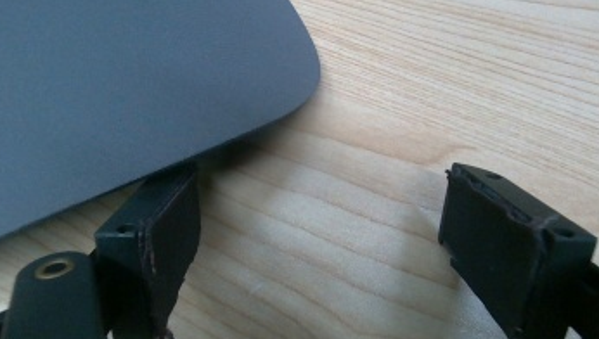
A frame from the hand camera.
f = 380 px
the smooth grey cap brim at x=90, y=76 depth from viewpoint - 11.4 cm
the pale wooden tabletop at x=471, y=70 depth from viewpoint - 14.2 cm
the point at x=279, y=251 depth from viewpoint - 10.8 cm
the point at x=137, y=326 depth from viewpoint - 6.6 cm
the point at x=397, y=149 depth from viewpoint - 12.5 cm
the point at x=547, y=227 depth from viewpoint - 6.6 cm
